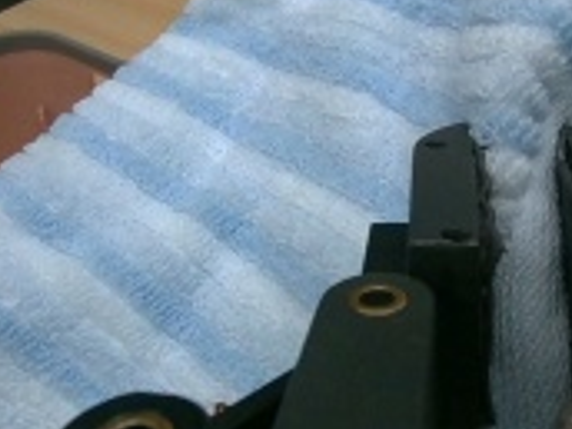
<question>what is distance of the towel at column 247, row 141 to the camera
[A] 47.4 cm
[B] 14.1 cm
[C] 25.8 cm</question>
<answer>B</answer>
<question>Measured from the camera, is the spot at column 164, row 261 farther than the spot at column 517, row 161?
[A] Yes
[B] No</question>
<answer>A</answer>
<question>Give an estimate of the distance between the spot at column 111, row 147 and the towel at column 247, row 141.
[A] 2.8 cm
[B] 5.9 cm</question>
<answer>A</answer>
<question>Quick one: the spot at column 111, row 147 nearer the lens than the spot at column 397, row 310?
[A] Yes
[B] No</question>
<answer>B</answer>
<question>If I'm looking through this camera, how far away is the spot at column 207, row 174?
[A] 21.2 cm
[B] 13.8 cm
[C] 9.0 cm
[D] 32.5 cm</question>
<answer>B</answer>
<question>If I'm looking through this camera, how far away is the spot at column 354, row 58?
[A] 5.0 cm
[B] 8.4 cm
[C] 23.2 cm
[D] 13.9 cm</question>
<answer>D</answer>
